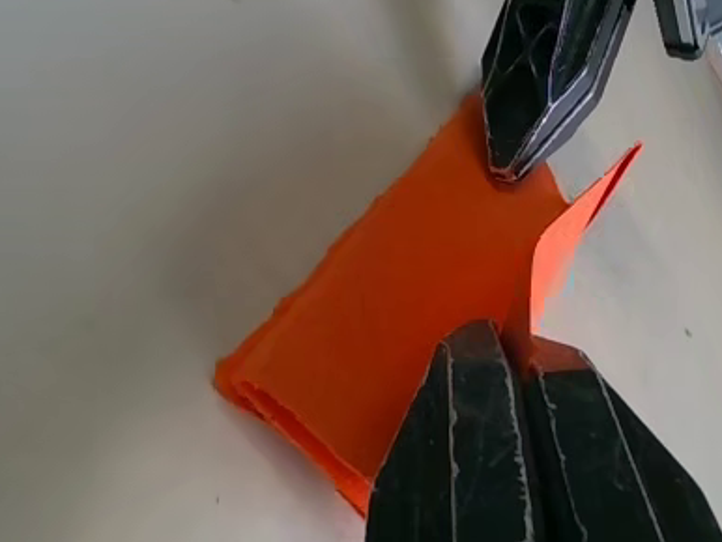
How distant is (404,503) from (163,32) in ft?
0.272

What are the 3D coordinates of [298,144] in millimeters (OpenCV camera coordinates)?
(-10, -22, 129)

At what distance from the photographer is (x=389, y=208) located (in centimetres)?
14.0

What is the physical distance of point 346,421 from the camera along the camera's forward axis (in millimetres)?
107

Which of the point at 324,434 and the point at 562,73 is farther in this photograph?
the point at 562,73

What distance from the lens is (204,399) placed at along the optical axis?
99 millimetres

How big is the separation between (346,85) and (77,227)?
67 millimetres

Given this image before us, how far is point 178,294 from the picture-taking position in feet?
0.333

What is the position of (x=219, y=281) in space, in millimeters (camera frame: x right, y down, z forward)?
(-19, 1, 107)

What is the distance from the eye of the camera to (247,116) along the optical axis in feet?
0.399

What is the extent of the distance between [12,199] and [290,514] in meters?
0.053

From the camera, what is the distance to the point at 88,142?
3.95 inches

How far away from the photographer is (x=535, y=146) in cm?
16.0

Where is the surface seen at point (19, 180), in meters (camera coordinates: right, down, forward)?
(-0.040, -0.011, 0.092)

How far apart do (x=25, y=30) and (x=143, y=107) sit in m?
0.017

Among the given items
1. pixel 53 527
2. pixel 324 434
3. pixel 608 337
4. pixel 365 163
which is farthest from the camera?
pixel 608 337

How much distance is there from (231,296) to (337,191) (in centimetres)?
3.3

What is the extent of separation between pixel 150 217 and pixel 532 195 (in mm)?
101

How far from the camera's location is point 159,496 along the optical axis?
0.295ft

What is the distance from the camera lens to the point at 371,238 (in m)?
0.132

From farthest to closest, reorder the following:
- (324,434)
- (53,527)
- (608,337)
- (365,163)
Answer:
(608,337)
(365,163)
(324,434)
(53,527)

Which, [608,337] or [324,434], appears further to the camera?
[608,337]
